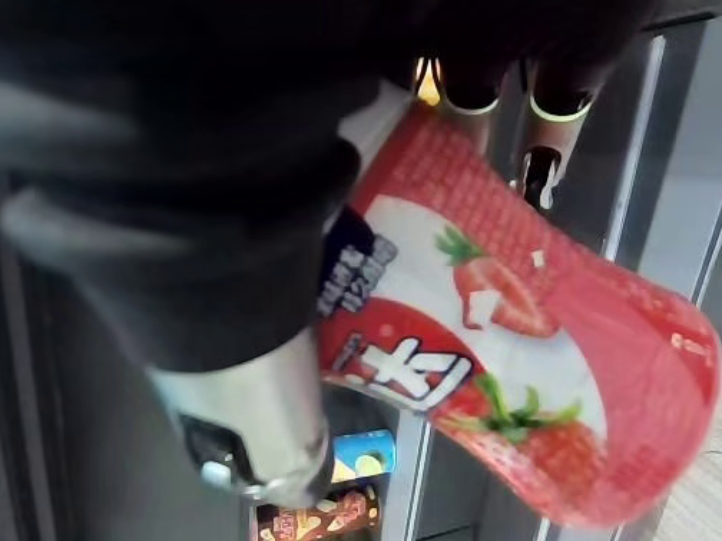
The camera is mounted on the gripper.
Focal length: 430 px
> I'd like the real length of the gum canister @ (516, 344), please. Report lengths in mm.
80 millimeters
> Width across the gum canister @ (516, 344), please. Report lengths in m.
0.051 meters
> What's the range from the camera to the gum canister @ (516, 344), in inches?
3.4 inches
